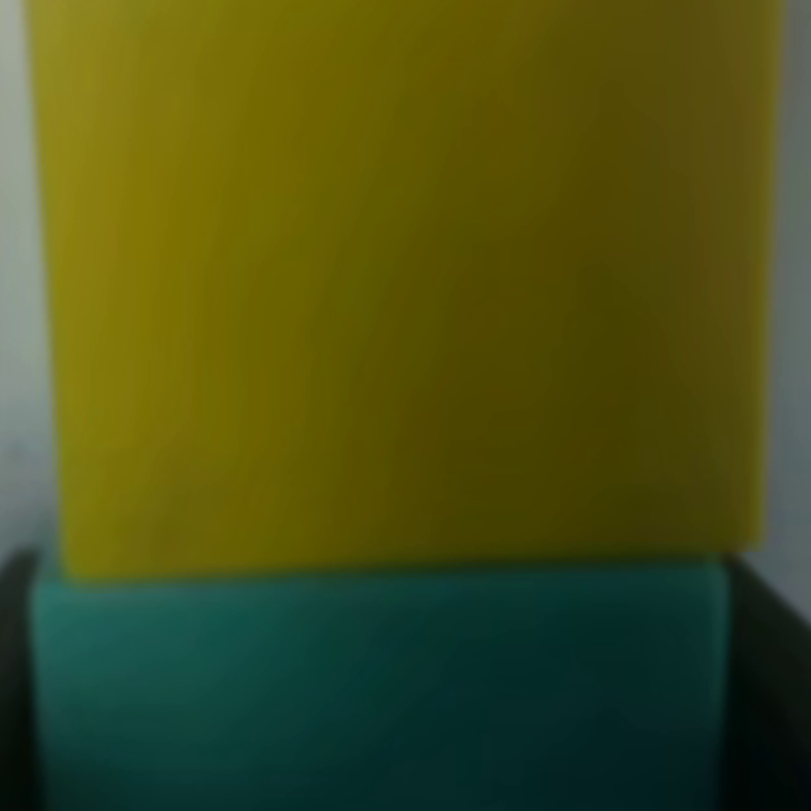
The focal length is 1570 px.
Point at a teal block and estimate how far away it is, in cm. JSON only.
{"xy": [374, 672], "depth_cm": 10.1}
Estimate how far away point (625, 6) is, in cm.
9.4
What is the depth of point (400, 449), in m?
0.099
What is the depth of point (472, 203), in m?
0.096
